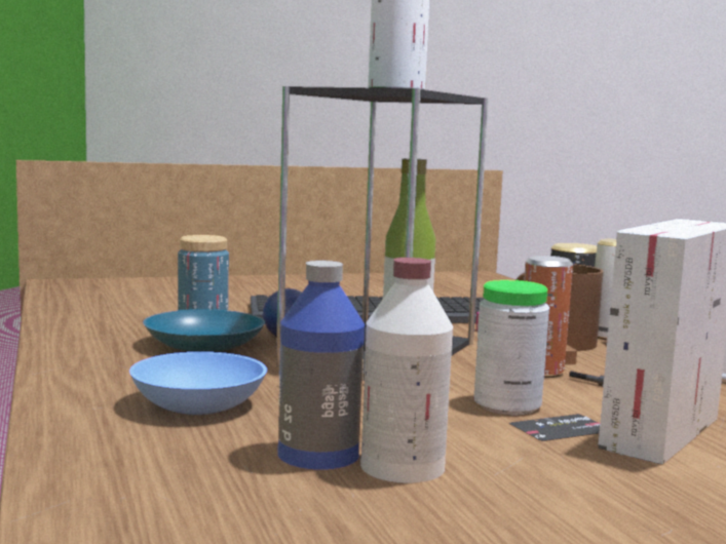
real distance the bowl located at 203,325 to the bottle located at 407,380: 0.530m
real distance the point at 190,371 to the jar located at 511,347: 0.329m
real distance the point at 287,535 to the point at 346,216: 1.114m
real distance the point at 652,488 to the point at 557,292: 0.329m
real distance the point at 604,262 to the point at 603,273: 0.015m
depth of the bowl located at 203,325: 1.171m
